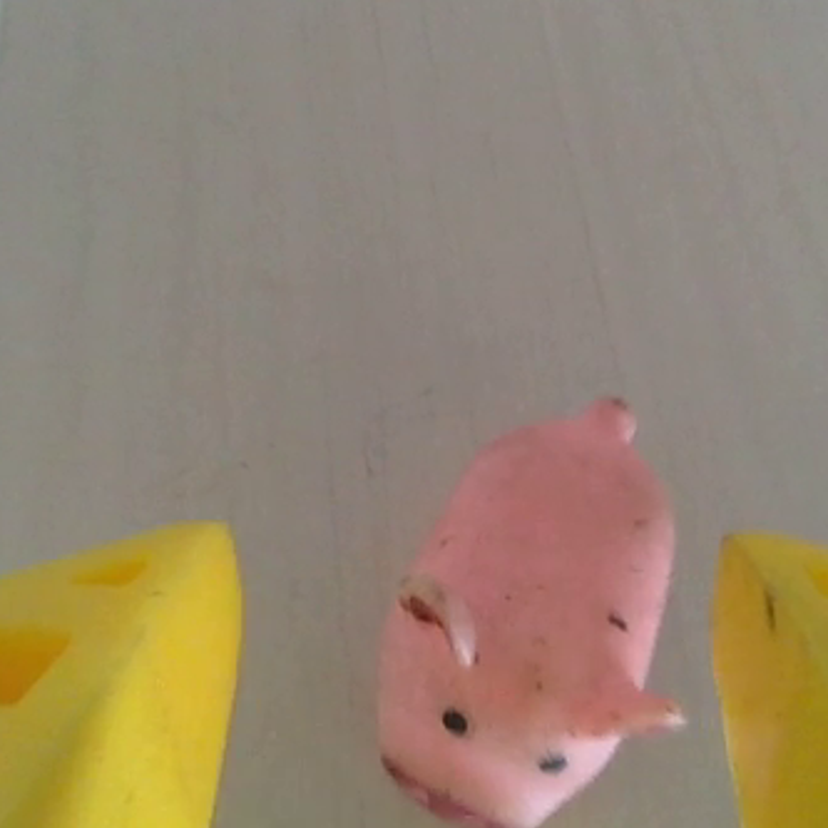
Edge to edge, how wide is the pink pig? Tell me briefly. 3.3 cm or so.
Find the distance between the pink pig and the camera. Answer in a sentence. The pink pig sits about 10.4 cm away.
